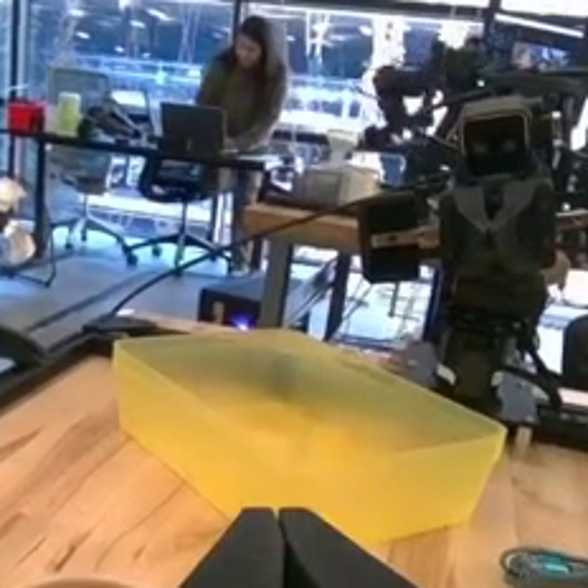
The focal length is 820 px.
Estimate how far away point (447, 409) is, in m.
0.610
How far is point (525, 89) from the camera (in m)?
0.597
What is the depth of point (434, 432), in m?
0.619
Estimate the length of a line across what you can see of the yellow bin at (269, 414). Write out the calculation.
Physical size ≈ 28.4 cm
Edges: (119, 393), (491, 469)
Apparent size = √((491 − 119)² + (469 − 393)²) = 380 px
